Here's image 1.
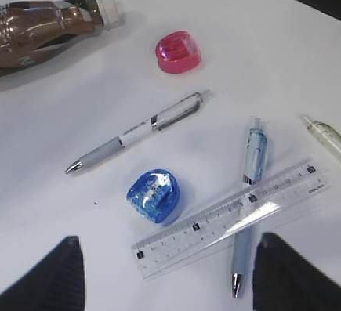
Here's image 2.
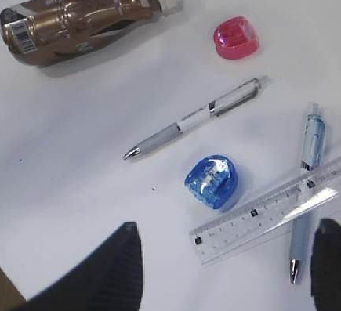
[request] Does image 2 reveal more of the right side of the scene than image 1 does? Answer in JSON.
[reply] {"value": "no"}
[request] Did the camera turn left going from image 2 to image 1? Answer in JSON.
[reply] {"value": "no"}
